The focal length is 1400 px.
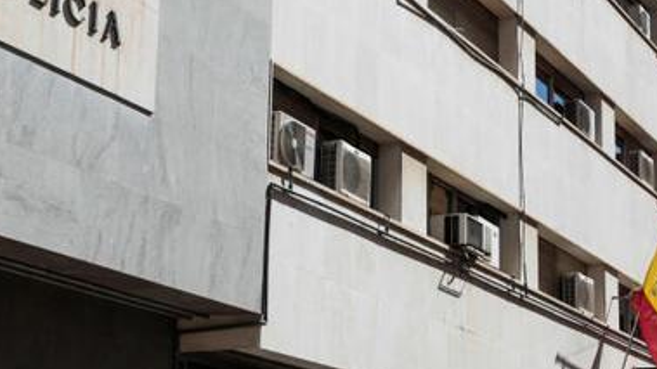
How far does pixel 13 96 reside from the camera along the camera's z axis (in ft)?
32.2

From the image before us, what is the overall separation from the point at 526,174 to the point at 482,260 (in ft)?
8.48

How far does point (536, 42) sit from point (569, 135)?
1472 mm

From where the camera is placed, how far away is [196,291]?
11372mm

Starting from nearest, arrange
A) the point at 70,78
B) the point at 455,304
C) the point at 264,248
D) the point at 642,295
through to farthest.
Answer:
the point at 70,78, the point at 264,248, the point at 455,304, the point at 642,295

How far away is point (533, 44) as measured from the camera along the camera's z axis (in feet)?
63.5

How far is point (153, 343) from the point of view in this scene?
39.8 feet

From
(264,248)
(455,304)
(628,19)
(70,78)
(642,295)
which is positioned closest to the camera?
(70,78)

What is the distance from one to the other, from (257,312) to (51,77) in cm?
302

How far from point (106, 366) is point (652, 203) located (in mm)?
14004

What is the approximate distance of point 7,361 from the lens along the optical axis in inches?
421

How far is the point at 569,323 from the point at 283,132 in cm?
735

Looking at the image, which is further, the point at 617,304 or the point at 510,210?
the point at 617,304

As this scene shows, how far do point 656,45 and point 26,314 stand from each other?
53.9 ft

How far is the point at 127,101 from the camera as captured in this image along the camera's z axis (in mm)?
10830

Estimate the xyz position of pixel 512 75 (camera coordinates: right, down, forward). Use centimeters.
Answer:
(242, -144, 1840)

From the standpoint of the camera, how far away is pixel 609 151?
2178 centimetres

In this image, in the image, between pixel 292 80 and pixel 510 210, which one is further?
pixel 510 210

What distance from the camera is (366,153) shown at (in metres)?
15.4

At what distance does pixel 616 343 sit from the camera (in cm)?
2050

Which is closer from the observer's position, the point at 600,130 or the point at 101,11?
the point at 101,11

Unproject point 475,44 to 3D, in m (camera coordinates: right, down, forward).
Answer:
(1.92, -1.83, 18.20)

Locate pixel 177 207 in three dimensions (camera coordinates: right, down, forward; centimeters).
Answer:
(-121, 18, 1125)
